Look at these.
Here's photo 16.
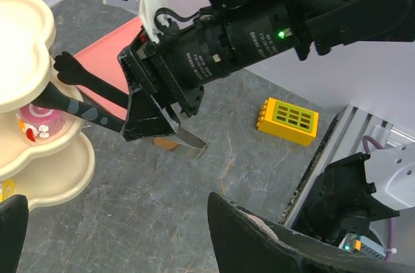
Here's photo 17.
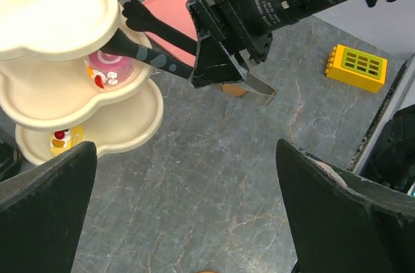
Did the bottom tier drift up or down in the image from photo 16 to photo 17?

Up

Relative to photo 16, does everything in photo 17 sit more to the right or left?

Right

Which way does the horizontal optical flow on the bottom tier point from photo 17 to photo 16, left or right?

Left

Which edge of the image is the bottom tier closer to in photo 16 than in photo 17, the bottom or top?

Bottom

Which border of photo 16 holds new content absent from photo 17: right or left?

Right

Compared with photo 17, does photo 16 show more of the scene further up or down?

Up

